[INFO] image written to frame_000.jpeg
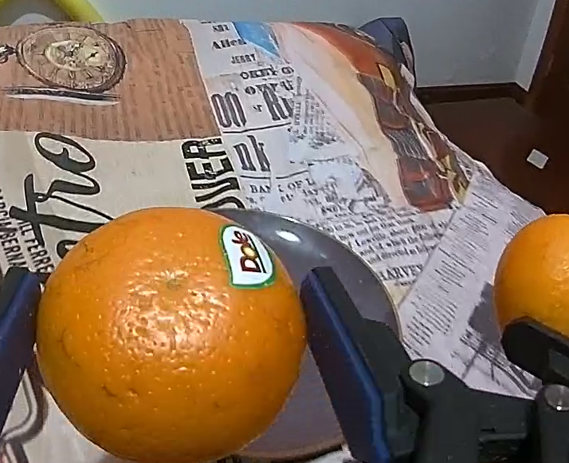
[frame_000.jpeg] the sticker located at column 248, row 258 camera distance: 11.0 cm
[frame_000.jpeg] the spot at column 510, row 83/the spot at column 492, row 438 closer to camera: the spot at column 492, row 438
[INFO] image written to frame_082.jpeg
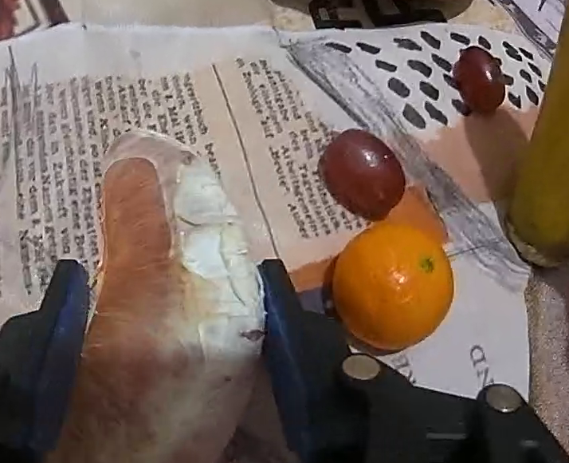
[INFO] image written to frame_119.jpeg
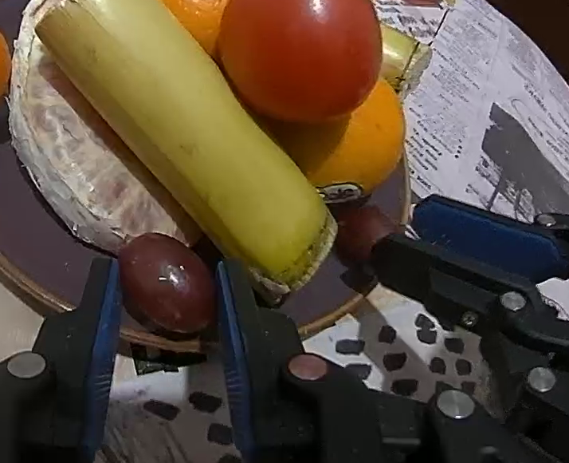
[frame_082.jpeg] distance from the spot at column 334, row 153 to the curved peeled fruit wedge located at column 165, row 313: 7.2 cm
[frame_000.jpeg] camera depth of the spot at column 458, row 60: 187.1 cm
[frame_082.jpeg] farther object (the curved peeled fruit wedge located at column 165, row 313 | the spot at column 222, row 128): the spot at column 222, row 128
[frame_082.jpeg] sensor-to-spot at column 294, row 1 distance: 18.4 cm
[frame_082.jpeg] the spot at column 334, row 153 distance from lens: 14.8 cm
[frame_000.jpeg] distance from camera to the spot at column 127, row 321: 9.4 cm
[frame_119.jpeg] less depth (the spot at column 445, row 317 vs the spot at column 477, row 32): the spot at column 445, row 317
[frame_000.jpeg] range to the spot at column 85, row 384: 9.3 cm
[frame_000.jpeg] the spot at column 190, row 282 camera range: 10.0 cm
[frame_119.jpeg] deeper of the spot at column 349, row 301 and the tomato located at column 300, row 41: the spot at column 349, row 301
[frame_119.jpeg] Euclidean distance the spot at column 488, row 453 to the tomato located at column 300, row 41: 9.9 cm
